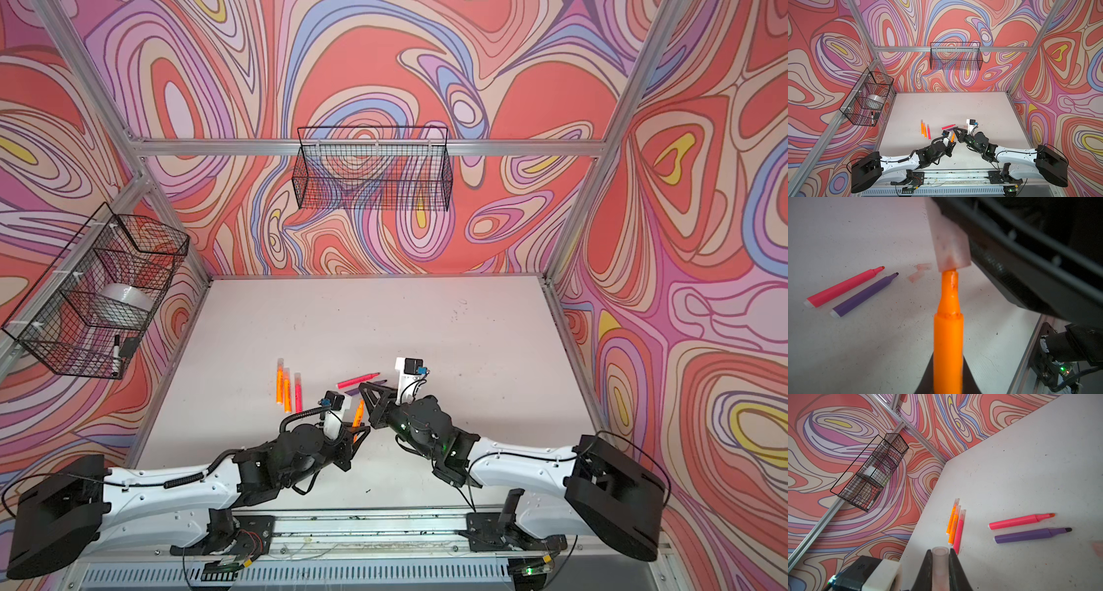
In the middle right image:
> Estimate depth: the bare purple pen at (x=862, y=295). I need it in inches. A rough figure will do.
about 7 inches
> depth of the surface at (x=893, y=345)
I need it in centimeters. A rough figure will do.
about 17 centimeters
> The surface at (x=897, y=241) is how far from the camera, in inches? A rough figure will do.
about 12 inches
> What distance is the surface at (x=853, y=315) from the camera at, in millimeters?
about 173 millimeters
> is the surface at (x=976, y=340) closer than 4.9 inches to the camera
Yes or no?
no
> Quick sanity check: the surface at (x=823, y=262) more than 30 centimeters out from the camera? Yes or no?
no
